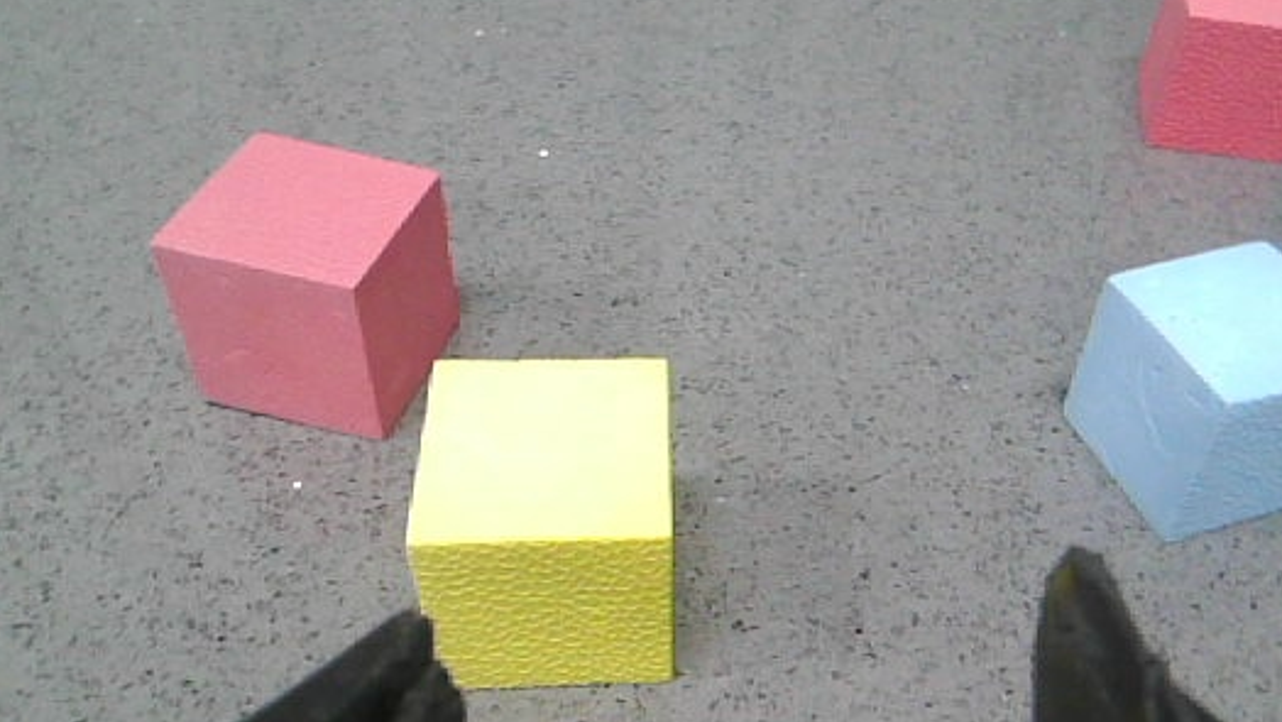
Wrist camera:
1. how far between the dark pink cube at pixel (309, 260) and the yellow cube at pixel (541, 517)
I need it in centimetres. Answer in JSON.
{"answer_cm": 11.7}
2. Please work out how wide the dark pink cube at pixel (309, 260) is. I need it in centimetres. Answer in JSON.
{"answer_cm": 9.4}
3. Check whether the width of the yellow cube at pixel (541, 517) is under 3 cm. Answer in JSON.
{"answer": false}
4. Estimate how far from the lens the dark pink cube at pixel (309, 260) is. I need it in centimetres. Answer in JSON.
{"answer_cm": 33.5}
